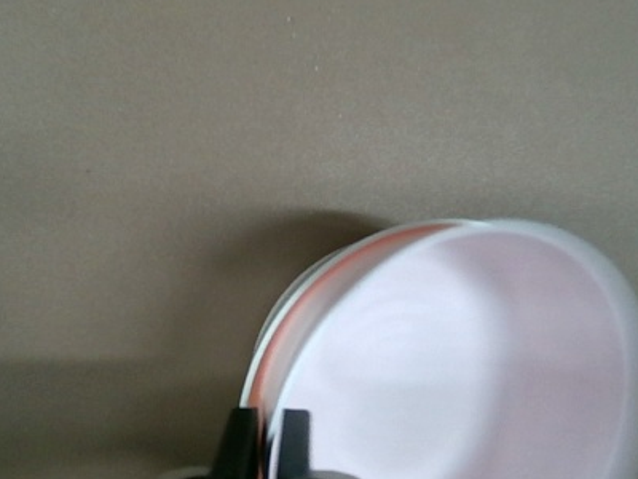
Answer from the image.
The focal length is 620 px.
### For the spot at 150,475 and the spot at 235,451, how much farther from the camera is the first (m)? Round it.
About 0.06 meters

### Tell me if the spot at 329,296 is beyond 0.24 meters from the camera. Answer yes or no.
No

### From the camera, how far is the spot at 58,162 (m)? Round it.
About 0.18 meters

